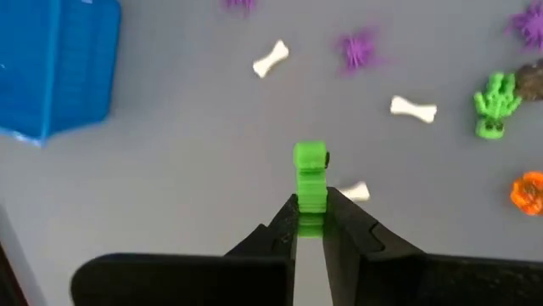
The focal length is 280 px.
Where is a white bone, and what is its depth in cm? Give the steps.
Pixel: (263, 65)
Edges: (255, 72), (285, 46)
Size in pixels = sqrt((285 - 255)**2 + (72 - 46)**2) = 40 px
True size ~ 2.5 cm
Distance = focal length * true size / size in pixels = 280 * 2.5 / 40 = 17.5 cm
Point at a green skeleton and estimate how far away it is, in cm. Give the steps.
Pixel: (496, 103)
Edges: (498, 73), (498, 138)
Size in pixels = 138 - 73 = 65 px
True size ~ 3.5 cm
Distance = focal length * true size / size in pixels = 280 * 3.5 / 65 = 15.1 cm
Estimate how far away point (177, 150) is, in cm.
20.5
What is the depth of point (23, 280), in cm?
26.1
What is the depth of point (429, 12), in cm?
15.6
